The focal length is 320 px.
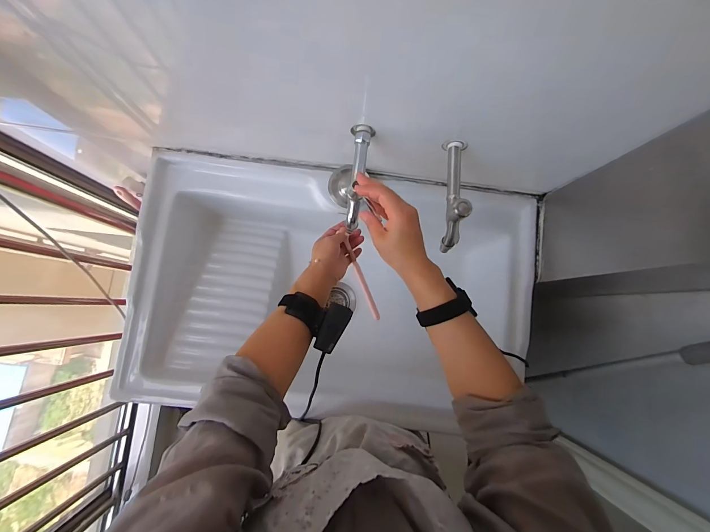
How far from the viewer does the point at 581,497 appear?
0.28 m

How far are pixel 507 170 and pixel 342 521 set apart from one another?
2.251 ft

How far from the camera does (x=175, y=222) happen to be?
68.5 centimetres

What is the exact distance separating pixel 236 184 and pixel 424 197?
0.43 metres

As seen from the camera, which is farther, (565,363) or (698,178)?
(565,363)

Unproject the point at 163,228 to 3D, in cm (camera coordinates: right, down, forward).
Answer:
(-40.3, -7.9, 66.8)

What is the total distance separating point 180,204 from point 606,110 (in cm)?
79.9

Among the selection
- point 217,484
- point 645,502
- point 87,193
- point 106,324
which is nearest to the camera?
point 217,484

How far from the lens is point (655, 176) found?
28.81 inches

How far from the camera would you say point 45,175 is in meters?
0.79

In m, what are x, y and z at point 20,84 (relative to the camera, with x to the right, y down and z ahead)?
(-0.697, -0.379, 0.662)

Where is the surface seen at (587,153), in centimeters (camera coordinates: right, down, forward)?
(40.3, -19.5, 55.1)

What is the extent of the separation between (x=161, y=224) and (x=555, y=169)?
801 mm

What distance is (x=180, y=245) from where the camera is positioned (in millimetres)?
704

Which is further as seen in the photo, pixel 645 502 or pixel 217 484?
pixel 645 502

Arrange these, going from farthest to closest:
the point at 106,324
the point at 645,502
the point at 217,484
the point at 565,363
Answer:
the point at 106,324, the point at 565,363, the point at 645,502, the point at 217,484

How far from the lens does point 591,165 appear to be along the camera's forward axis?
0.56m

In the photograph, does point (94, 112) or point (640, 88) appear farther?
point (94, 112)

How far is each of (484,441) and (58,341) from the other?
3.373ft

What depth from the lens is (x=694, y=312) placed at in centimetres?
55.8

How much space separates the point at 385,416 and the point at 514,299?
36.4 cm

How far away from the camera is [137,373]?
0.62 meters

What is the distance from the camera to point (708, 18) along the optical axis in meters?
0.36
